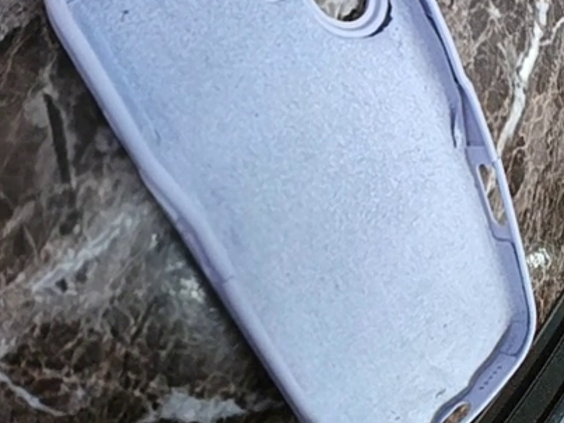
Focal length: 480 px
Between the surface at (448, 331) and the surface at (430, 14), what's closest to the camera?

The surface at (430, 14).

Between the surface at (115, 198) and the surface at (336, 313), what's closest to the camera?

The surface at (115, 198).

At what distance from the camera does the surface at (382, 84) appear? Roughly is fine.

About 11 cm.

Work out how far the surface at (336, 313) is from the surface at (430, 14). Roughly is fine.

About 7 cm.

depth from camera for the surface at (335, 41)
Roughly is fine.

About 10 cm.

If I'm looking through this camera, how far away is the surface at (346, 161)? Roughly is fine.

About 10 cm.

